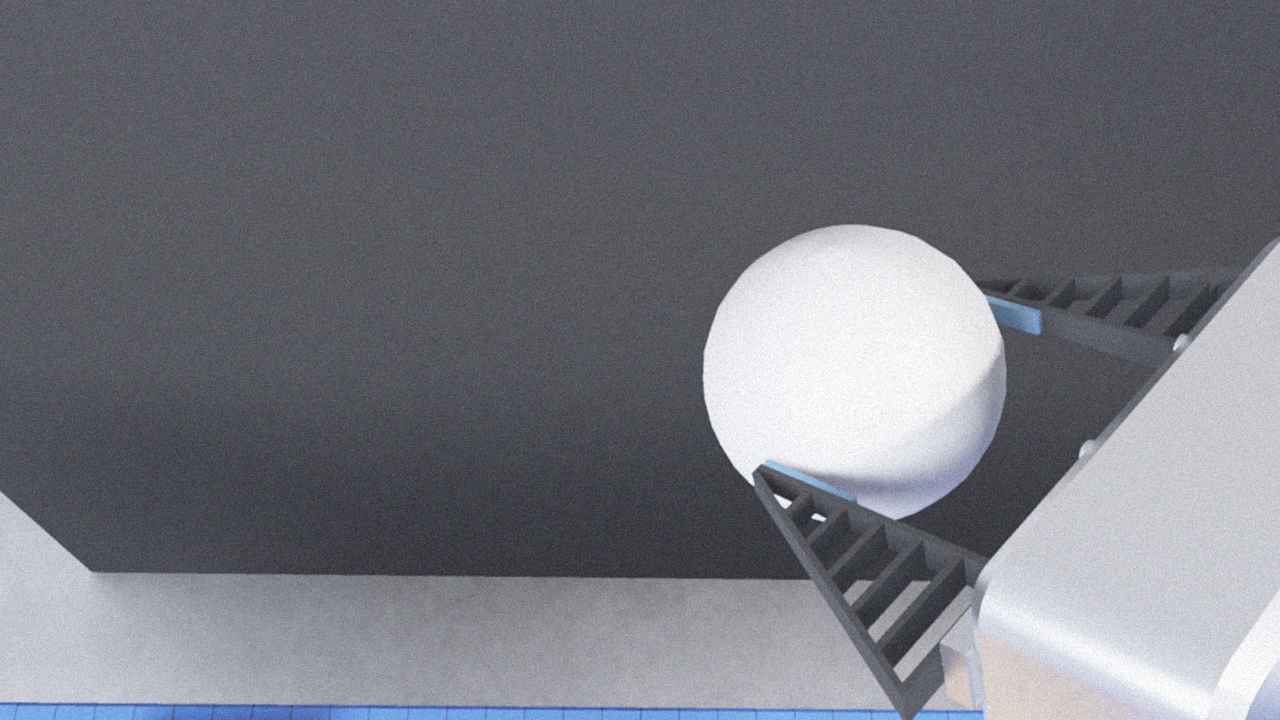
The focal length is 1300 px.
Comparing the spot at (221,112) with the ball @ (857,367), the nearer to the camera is the ball @ (857,367).
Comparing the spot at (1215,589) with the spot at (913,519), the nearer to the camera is the spot at (1215,589).
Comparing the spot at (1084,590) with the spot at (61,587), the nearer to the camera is the spot at (1084,590).
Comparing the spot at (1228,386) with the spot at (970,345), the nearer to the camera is the spot at (1228,386).
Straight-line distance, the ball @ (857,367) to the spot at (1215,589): 8.6cm.
